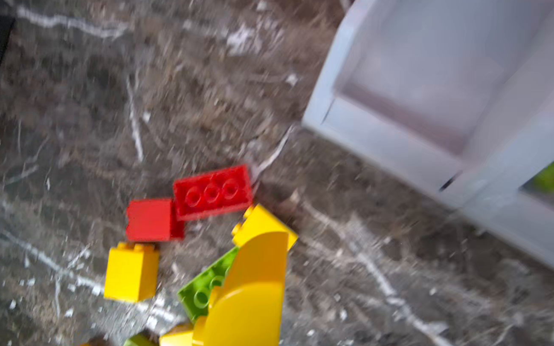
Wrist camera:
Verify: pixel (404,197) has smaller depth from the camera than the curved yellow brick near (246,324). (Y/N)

N

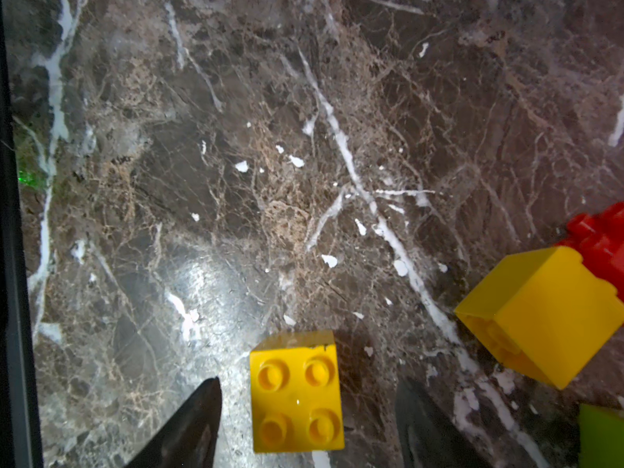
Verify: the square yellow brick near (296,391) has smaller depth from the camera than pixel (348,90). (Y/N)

Y

